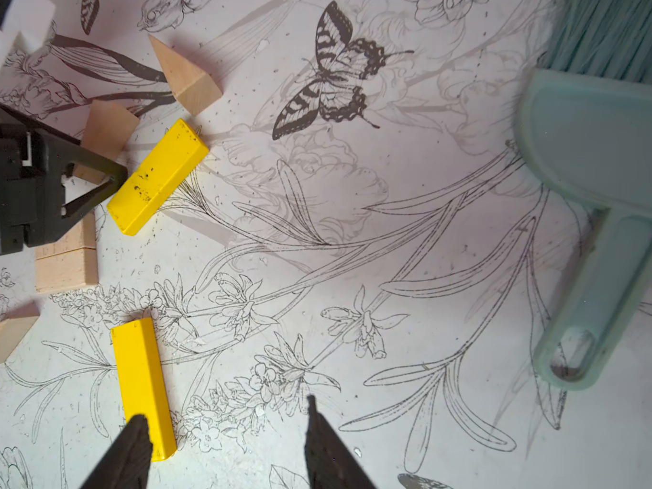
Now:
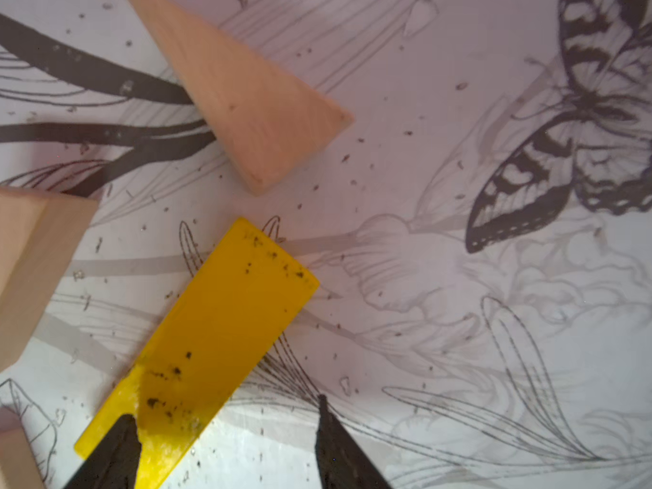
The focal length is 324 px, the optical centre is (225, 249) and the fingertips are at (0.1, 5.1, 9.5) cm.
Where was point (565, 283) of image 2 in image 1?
[314, 153]
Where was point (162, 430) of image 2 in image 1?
[137, 200]
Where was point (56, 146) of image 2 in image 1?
[130, 100]
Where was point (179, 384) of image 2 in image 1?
[147, 181]
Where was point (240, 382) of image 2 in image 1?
[173, 190]
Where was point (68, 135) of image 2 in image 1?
[134, 96]
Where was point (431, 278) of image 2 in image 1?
[257, 151]
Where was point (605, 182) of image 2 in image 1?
[333, 107]
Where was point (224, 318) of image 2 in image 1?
[166, 155]
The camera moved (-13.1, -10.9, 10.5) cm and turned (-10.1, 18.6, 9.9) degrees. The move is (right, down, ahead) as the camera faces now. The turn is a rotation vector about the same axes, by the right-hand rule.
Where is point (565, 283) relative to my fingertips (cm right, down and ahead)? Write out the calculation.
Match in image 1: (314, 153)
Lens distortion: small
With the camera's turn undone = (314, 153) rotated by (10.1, -18.6, -9.9) degrees = (186, 85)
Parallax in x = 186 - 565 = -379 px
Pixels from centre = 186 - 225 = -39 px
Depth = (focal length · move right - pixels from centre · move ahead) / parallax = (324 · (-13.1) - (-39) · 10.5) / (-379) = (-4244.4 - (-409.5)) / (-379) = -3834.9 / (-379) = 10.1 cm
Right of the camera = (x - centre x) · depth / focal length = (565 - 225) · 10.1 / 324 = 10.6 cm
Down from the camera = (y - centre y) · depth / focal length = (283 - 249) · 10.1 / 324 = 1.1 cm
From the fingertips = (right, down, depth) - fingertips = (10.6, 1.1, 10.1) - (0.1, 5.1, 9.5) = (10.5, -4.0, 0.6) cm
Between the fingers? no
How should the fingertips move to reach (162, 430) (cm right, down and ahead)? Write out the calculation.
Match in image 1: (137, 200)
Lens distortion: small
With the camera's turn undone = (137, 200) rotated by (10.1, -18.6, -9.9) degrees = (-14, 155)
Parallax in y = 155 - 430 = -275 px
Pixels from centre = 155 - 249 = -94 px
Depth = (focal length · move down - pixels from centre · move ahead) / parallax = (324 · (-10.9) - (-94) · 10.5) / (-275) = (-3531.6 - (-987)) / (-275) = -2544.6 / (-275) = 9.3 cm
Right of the camera ≈ -1.8 cm
Down from the camera ≈ 4.8 cm
From the fingertips = (right, down, depth) - fingertips = (-1.8, 4.8, 9.3) - (0.1, 5.1, 9.5) = (-1.9, -0.3, -0.2) cm
Between the fingers? yes
